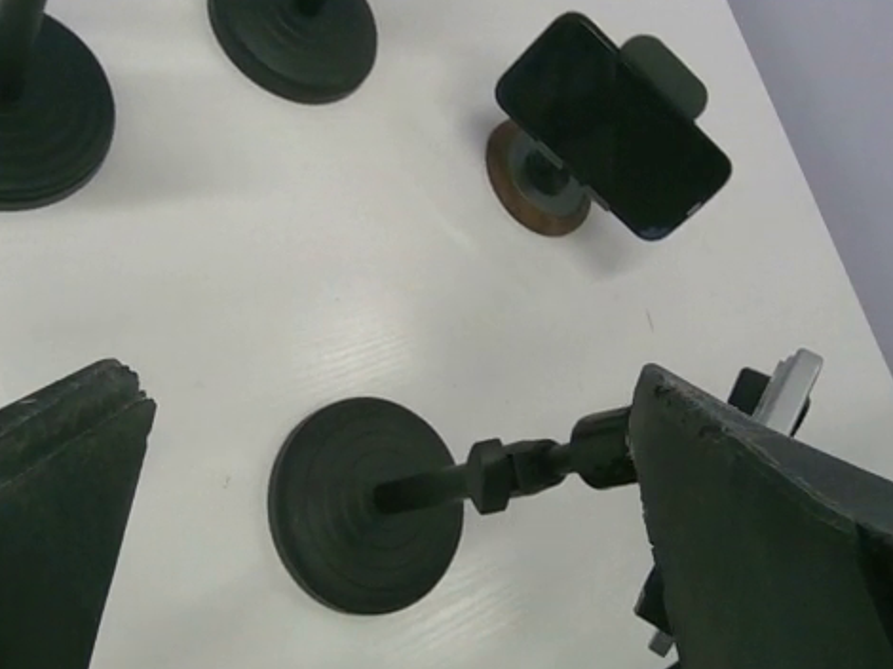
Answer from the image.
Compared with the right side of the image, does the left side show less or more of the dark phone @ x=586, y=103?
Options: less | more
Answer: less
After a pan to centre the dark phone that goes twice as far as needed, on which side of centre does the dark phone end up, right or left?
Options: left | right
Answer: left
